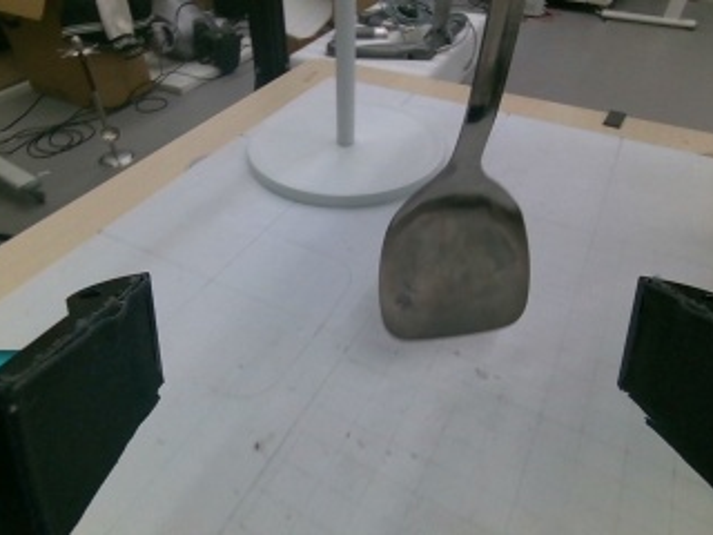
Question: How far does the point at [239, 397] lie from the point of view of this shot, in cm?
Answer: Estimated at 30.1 centimetres.

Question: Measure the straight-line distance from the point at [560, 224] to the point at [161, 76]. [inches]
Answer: Close to 90.2 inches.

